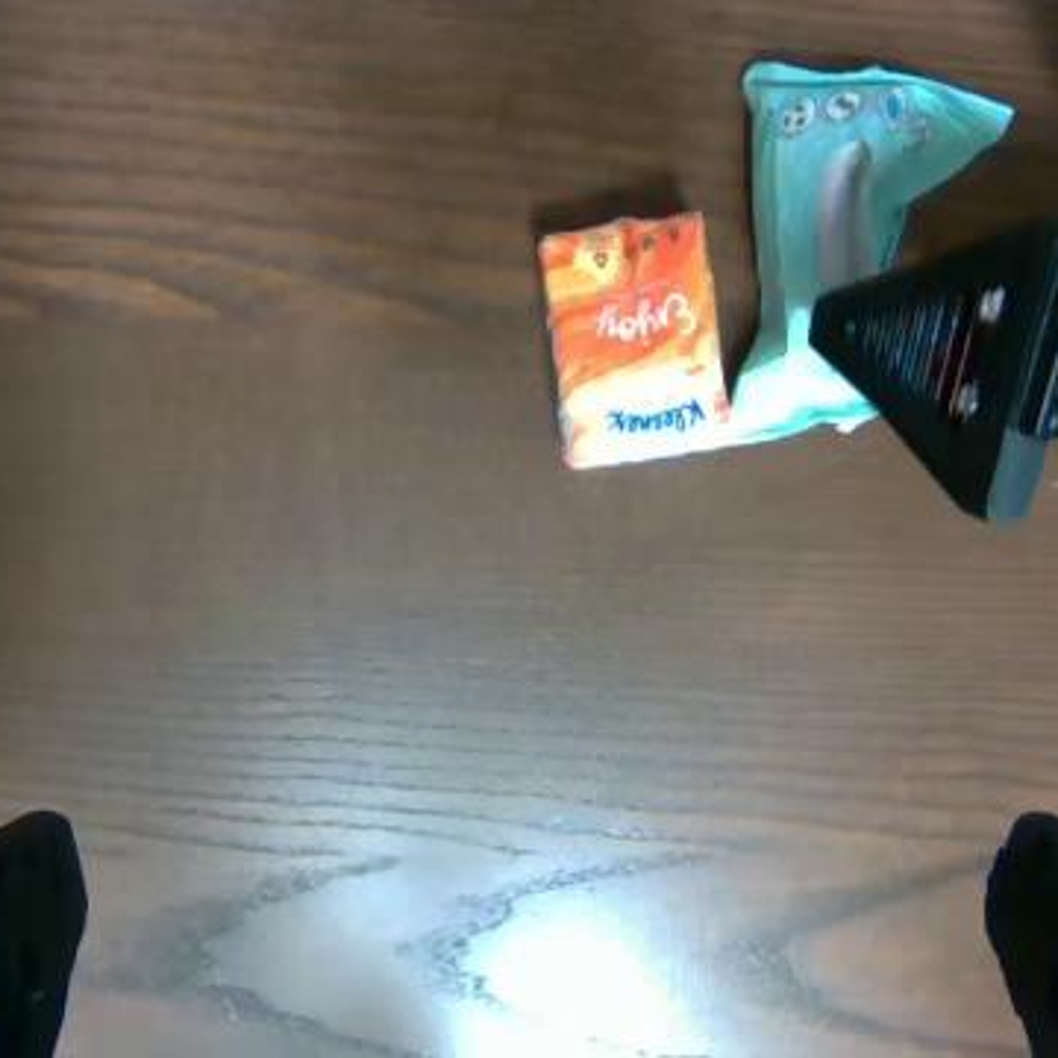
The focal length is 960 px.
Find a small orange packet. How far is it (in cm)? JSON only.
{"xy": [627, 268], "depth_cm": 29.5}
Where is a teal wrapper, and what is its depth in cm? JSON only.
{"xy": [868, 133], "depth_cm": 28.4}
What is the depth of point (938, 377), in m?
0.227
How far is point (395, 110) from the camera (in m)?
0.319
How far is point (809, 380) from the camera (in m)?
0.289
